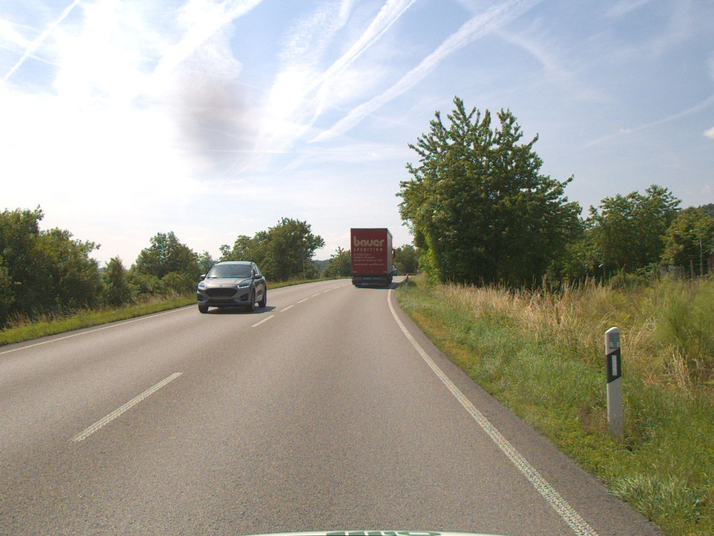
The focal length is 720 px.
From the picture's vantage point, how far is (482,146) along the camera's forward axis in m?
34.5

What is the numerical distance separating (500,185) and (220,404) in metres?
28.2

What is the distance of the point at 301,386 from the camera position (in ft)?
29.7

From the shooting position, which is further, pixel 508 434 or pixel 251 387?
pixel 251 387

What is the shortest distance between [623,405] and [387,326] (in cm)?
1152

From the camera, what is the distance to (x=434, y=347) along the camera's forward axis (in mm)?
13893

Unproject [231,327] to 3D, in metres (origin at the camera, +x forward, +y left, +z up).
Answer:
(17.74, 3.09, -1.40)

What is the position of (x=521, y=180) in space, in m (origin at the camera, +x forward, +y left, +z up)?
(34.20, -7.80, 3.95)

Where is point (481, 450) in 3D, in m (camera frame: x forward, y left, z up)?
(6.03, -1.04, -1.45)

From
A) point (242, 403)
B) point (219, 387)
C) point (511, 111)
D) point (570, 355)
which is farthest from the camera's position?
point (511, 111)

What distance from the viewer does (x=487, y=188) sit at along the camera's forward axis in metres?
34.3

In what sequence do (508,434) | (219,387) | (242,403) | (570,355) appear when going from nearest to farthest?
(508,434) < (242,403) < (219,387) < (570,355)

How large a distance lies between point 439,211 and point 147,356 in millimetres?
24129

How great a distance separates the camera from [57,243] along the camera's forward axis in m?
29.8

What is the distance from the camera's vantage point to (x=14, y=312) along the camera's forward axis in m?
25.5

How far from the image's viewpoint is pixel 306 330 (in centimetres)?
1713

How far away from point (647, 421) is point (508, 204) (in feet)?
84.9

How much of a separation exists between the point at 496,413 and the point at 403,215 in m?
36.7

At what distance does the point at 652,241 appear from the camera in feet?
191

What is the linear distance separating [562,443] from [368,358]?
5.99 metres

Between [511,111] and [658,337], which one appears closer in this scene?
[658,337]

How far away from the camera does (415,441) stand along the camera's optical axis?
21.1 feet

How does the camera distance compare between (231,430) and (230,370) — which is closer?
(231,430)
